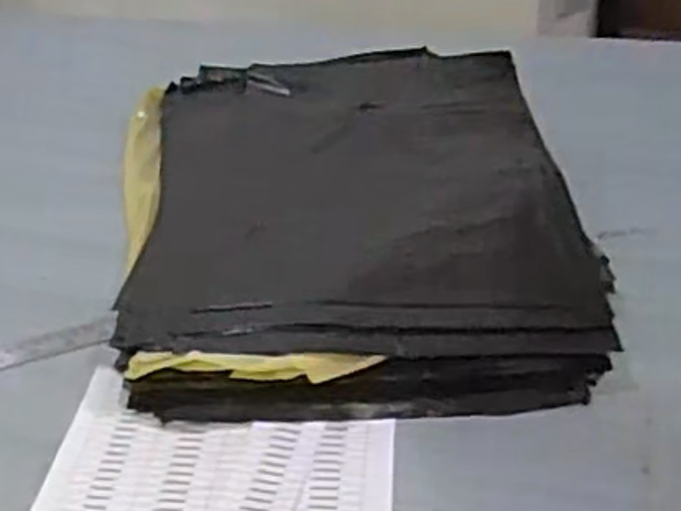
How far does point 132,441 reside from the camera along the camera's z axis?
63.5 centimetres

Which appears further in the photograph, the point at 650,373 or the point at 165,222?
the point at 165,222

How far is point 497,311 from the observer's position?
706 millimetres

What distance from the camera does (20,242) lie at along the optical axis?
1281 millimetres

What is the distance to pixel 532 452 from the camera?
622 mm

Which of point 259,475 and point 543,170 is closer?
point 259,475

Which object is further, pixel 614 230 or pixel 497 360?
pixel 614 230

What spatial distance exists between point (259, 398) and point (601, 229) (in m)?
0.367

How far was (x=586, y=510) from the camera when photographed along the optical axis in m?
0.576

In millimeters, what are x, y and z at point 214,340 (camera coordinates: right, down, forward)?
(-83, 56, 661)

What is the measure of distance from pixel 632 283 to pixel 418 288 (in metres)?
0.173

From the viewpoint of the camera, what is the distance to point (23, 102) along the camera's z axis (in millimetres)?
1442

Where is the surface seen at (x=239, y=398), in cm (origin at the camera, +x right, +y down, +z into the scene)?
(-6.5, 9.2, 64.7)

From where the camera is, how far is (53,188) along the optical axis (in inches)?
53.30

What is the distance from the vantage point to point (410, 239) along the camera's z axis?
776mm

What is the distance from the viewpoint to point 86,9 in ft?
5.810

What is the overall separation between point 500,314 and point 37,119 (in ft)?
3.060

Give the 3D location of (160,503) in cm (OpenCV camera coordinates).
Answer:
(-10.6, 14.6, 58.9)

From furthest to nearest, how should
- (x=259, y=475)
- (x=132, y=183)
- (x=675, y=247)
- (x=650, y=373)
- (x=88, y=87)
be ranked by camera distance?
(x=88, y=87)
(x=132, y=183)
(x=675, y=247)
(x=650, y=373)
(x=259, y=475)

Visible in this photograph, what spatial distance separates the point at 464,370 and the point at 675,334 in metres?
0.166

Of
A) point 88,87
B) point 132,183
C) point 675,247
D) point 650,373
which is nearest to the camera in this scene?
point 650,373

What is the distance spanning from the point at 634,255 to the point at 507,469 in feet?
0.922

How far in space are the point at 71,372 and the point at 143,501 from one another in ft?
0.492
